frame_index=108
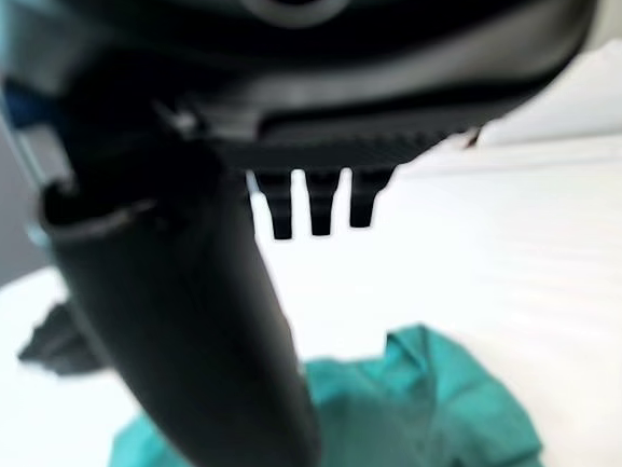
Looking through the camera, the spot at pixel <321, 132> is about 5 cm away.
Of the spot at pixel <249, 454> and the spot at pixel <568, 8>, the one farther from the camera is the spot at pixel <249, 454>.
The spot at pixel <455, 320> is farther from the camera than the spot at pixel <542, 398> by 13 cm.
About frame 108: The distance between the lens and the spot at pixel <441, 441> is 22 cm.
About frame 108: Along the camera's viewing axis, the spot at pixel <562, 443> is 22 cm out.
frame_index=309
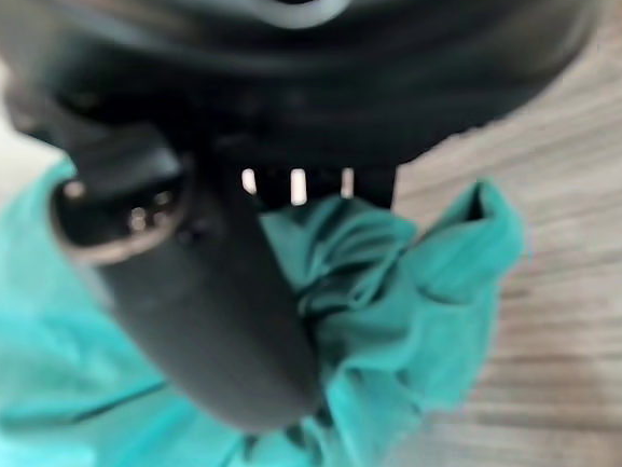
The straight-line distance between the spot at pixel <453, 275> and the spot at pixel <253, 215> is 6 cm.
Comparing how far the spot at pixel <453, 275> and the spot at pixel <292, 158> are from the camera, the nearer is the spot at pixel <292, 158>.
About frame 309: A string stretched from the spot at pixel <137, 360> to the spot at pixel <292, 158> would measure 7 cm.
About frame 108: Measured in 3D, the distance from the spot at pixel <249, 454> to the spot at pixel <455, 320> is 38 cm.
